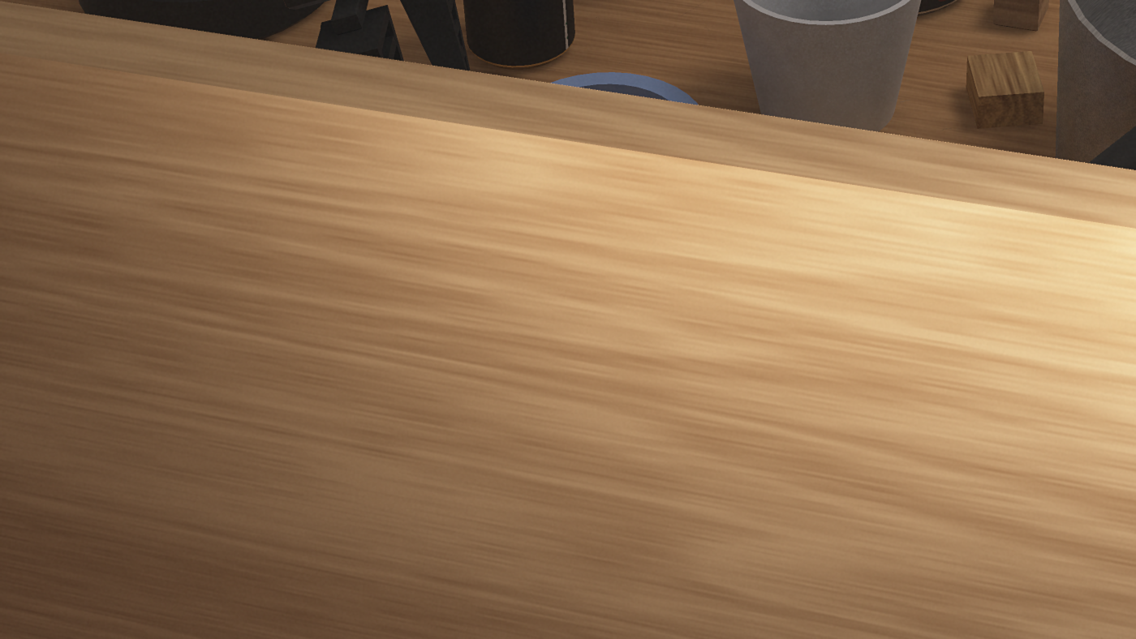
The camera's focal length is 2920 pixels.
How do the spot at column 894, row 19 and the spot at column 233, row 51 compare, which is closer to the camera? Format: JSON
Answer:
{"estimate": "spot at column 233, row 51"}
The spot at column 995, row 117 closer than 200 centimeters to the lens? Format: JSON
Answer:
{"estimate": true}
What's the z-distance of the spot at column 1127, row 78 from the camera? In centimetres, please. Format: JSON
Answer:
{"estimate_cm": 119}
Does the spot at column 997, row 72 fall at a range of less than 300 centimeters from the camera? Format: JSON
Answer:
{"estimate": true}
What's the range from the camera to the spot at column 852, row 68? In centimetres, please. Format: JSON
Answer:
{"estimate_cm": 131}
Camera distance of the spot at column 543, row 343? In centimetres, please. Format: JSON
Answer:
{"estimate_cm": 68}
